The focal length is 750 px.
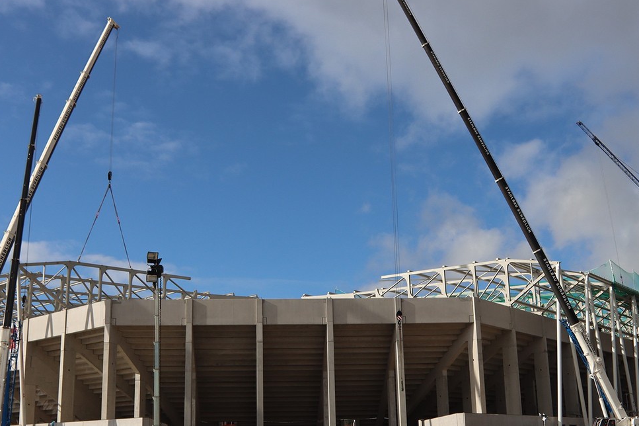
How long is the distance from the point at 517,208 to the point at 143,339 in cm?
2587

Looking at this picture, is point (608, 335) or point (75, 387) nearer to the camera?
point (75, 387)

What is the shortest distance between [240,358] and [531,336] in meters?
21.8

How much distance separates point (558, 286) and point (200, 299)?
22.7 meters

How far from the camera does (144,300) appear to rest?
160 ft

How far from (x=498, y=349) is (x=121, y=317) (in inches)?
1063

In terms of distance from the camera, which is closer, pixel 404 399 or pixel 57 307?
pixel 404 399

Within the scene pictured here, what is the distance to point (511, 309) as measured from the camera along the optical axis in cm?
5368

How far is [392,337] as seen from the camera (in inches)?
2011

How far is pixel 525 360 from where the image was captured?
58.9 meters

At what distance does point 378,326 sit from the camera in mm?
50336

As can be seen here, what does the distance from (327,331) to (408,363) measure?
9.06 metres

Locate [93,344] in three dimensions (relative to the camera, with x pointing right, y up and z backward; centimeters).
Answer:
(-1579, -917, -5186)

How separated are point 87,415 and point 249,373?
14.4 meters

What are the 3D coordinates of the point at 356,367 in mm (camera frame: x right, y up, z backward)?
(2677, -11198, -54282)

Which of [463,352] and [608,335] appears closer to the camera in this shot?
[463,352]

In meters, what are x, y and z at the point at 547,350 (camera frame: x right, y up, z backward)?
(18.05, -10.95, -59.91)

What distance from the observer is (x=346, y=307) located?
4924 centimetres

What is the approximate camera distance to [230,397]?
190 feet

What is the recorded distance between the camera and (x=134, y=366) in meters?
51.9

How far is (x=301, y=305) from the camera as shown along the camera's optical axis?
4922cm
